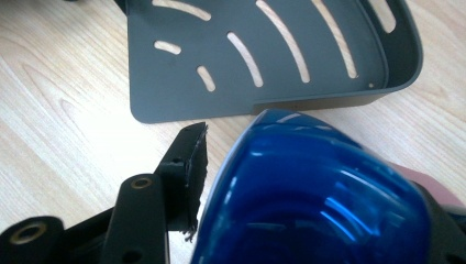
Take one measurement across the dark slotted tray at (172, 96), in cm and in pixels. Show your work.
True span: about 22.4 cm
Opposite edges: (130, 62), (417, 37)
Span in the image = sqrt((417 - 130)^2 + (62 - 37)^2) = 288 px
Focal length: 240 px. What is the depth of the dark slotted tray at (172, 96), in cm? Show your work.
Distance from the camera = focal length * true span / span in the image = 240 * 22.4 / 288 = 18.7 cm
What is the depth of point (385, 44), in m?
0.20
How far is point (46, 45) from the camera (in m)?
0.21
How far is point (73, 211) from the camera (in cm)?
19.9
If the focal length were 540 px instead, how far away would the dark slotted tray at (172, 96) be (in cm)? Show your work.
Distance from the camera = focal length * true span / span in the image = 540 * 22.4 / 288 = 42.0 cm
